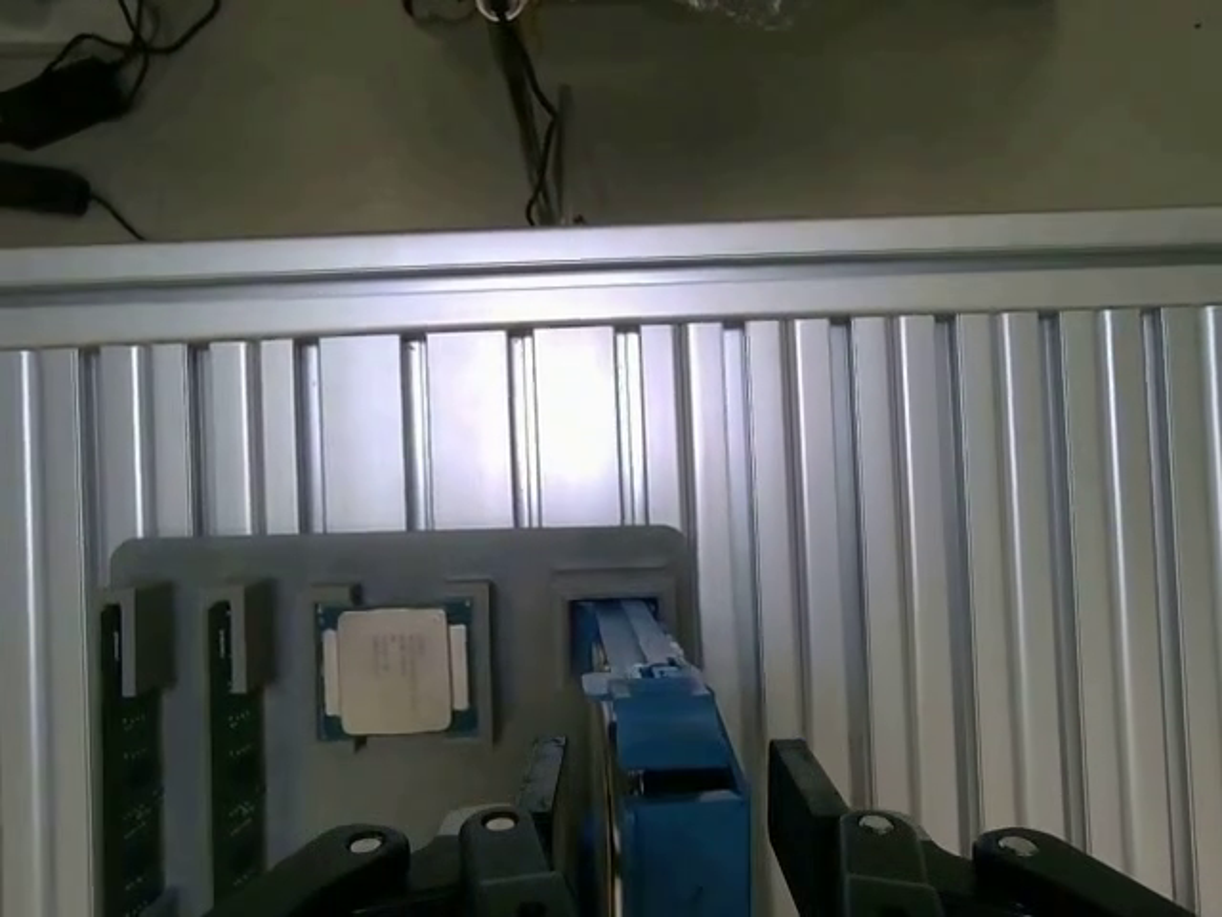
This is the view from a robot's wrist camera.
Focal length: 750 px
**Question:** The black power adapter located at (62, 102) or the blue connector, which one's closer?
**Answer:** That's the blue connector.

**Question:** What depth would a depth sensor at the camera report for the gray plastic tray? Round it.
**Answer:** 26 cm.

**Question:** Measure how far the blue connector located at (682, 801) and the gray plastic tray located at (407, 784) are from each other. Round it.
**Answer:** Best guess: 18 cm.

